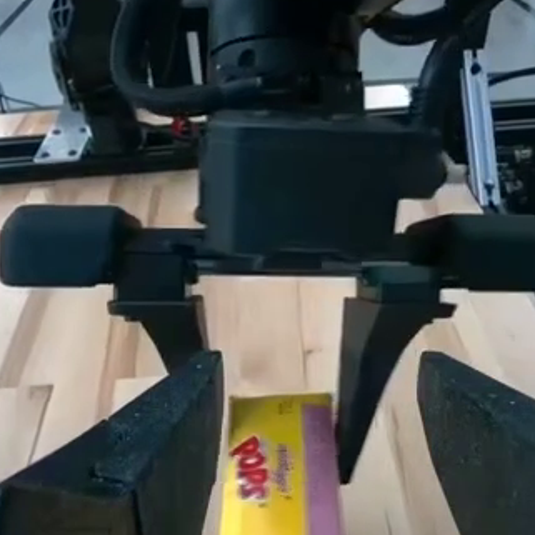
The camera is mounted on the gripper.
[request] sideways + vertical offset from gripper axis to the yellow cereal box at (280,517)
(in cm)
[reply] About 0.8 centimeters to the left and 7.7 centimeters down.
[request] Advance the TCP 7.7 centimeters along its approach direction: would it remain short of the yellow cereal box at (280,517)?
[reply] No
